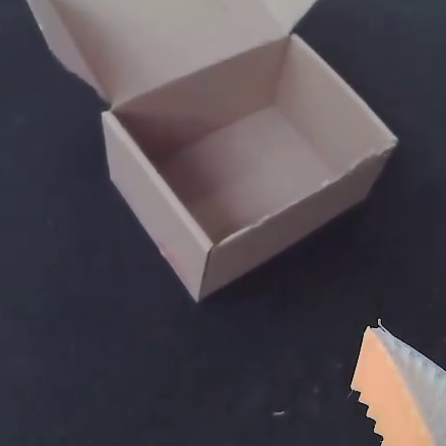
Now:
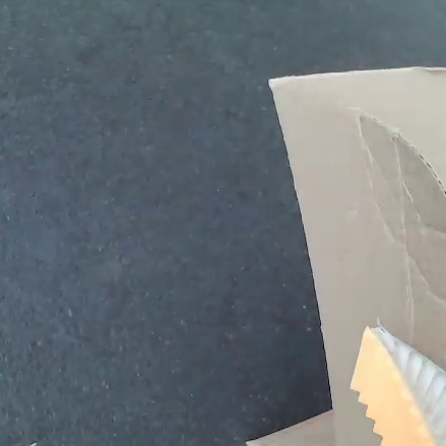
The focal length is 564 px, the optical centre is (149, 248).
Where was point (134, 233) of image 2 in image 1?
[28, 104]
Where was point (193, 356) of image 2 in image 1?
[70, 146]
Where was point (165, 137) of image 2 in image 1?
[38, 61]
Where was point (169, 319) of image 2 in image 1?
[53, 134]
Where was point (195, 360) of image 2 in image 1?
[72, 148]
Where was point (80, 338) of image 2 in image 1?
[8, 154]
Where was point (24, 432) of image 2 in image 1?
out of view
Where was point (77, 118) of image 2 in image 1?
out of view
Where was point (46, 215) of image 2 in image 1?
out of view
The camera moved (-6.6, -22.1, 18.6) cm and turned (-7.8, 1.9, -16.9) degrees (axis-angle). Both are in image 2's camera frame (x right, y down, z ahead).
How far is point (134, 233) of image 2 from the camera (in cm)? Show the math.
Match in image 1: (28, 104)
Lens distortion: too large to triangulate
Depth: about 28.3 cm
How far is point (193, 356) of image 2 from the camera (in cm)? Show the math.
Match in image 1: (70, 146)
Lens distortion: small
With the camera's turn undone = (70, 146) rotated by (7.8, -1.9, 16.9) degrees = (94, 42)
Parallax in y = 42 - 356 = -314 px
Pixels from centre = 42 - 248 = -206 px
Depth = (focal length * move down - pixels from centre * move ahead) / parallax = (564 * (-22.1) - (-206) * 18.6) / (-314) = (-12464.4 - (-3831.6)) / (-314) = -8632.8 / (-314) = 27.5 cm
